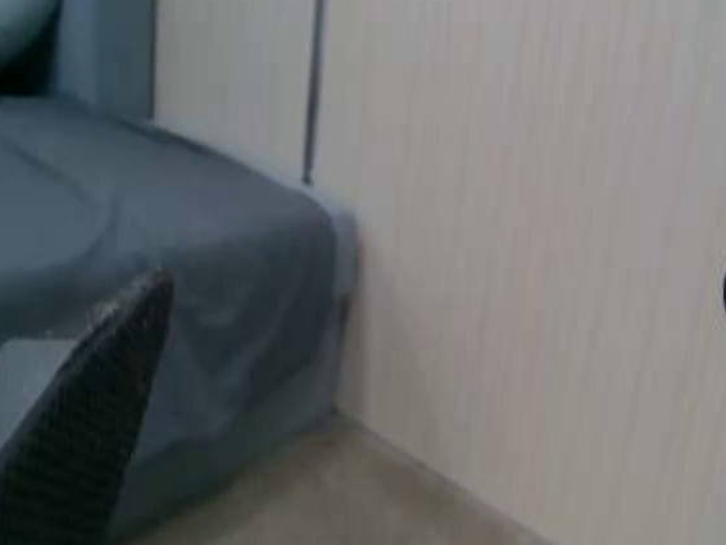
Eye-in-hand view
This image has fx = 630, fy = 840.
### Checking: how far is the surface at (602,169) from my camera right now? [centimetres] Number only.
76.0

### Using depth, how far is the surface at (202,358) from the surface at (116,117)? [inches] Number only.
24.6

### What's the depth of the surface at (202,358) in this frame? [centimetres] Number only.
76.1

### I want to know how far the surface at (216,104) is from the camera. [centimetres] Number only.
121.0

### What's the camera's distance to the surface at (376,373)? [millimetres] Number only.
1045

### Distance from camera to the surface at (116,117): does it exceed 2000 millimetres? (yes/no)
no

